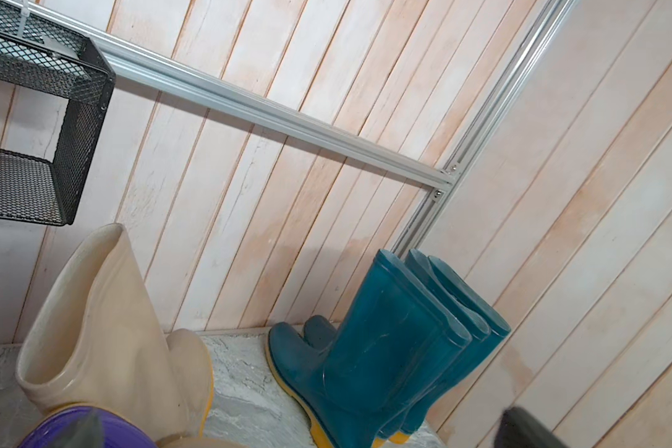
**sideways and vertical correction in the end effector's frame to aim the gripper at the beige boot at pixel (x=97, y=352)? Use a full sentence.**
Aligning the claw with the beige boot at pixel (x=97, y=352) in the tool frame takes 14.6 centimetres to the left and 14.4 centimetres down.

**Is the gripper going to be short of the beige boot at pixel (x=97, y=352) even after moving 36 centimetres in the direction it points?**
No.

